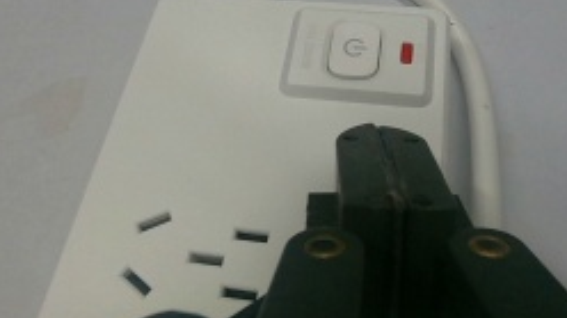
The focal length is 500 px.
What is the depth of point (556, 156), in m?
0.14
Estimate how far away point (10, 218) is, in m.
0.14
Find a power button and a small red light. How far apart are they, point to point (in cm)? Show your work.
Power button: at (355, 37), depth ≈ 13.0 cm
Small red light: at (405, 44), depth ≈ 12.9 cm
Offset in the image plane ≈ 1.3 cm
Depth offset = 13.0 - 12.9 = 0.1 cm
Straight-line distance = √(offset in the image plane² + depth offset²) = √(1.3² + 0.1²) = 1.3 cm
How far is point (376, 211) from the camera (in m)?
0.08
